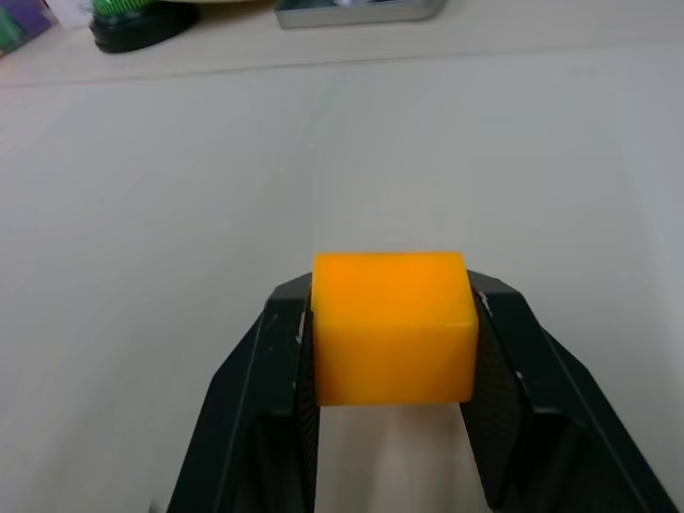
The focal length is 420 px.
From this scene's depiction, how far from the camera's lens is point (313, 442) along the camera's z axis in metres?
0.069

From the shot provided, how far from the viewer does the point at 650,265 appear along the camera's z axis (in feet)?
0.425

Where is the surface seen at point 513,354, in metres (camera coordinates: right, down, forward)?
(0.026, 0.015, 0.062)

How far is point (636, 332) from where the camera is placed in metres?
0.116

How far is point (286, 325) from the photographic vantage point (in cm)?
6.8

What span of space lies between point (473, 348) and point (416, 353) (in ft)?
0.033

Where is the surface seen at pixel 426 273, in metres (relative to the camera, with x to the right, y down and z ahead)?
(0.016, 0.004, 0.080)

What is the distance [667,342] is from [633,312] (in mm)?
11

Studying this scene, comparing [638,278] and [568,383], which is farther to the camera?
[638,278]

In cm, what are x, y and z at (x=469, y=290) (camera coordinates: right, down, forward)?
(2.4, 0.7, 7.8)

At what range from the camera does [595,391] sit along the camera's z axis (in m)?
0.061

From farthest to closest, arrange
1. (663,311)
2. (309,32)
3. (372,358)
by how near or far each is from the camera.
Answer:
(309,32) → (663,311) → (372,358)

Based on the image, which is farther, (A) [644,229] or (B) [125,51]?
(B) [125,51]

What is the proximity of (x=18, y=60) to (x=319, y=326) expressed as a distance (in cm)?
50.4

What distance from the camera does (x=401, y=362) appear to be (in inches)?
2.92

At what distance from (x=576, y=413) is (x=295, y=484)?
0.139 feet

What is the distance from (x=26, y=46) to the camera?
1.438 feet

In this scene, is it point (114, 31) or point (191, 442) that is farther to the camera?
point (114, 31)

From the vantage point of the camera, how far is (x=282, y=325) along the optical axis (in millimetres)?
68

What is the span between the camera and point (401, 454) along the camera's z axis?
3.81 inches

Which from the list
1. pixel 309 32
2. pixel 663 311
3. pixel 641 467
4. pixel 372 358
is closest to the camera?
pixel 641 467

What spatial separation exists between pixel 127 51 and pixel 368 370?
0.393m

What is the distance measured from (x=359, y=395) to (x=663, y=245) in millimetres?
119
